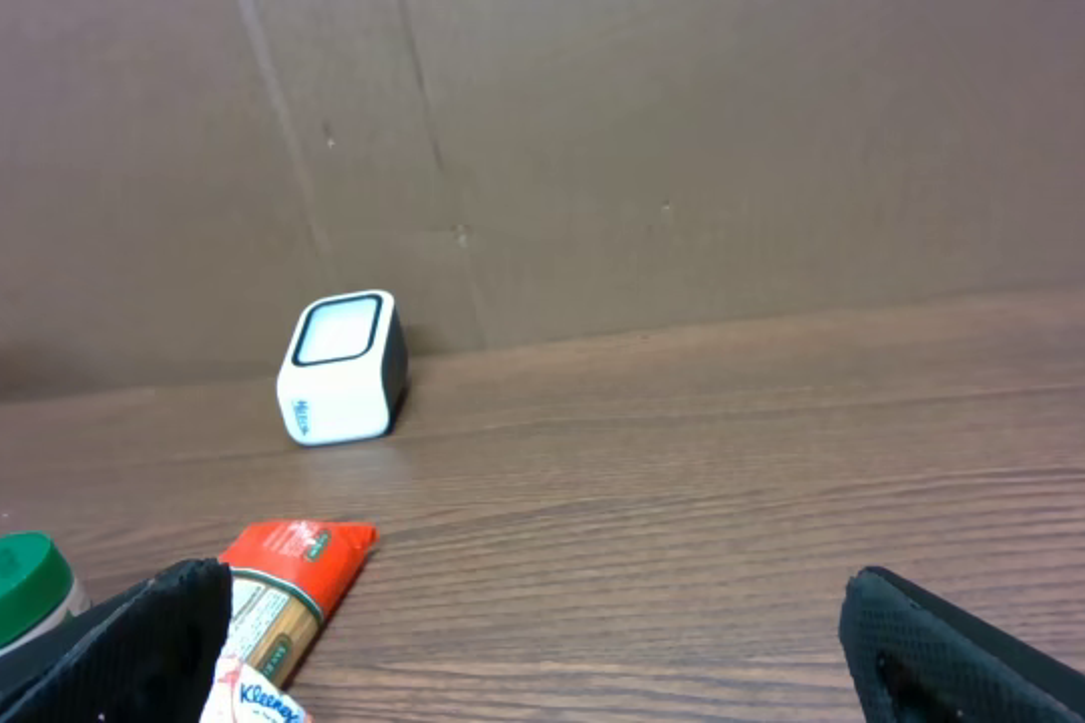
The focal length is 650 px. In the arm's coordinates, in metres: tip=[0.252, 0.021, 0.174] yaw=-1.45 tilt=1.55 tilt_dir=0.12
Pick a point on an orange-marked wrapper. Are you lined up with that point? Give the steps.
Orange-marked wrapper: pixel (296, 559)
Spot straight below the gripper: below the image
Offset right in the image ≈ -0.163 m
Offset up in the image ≈ 0.202 m
Image right, in the arm's axes = (cos(yaw), sin(yaw)) = (cos(-1.45), sin(-1.45)) = (0.121, -0.993)
Image up, in the arm's axes = (-sin(yaw), cos(yaw)) = (0.993, 0.121)
Move = offset right × image right + offset up × image up = -0.163 × (0.121, -0.993) + 0.202 × (0.993, 0.121) = (0.181, 0.186) m
Target = tip + move = (0.252, 0.021) + (0.181, 0.186) = (0.433, 0.207) m
Length of the move = √(0.181² + 0.186²) = 0.260 m
Lined up (within 0.02 m)? 0.260 ≥ 0.02, so no
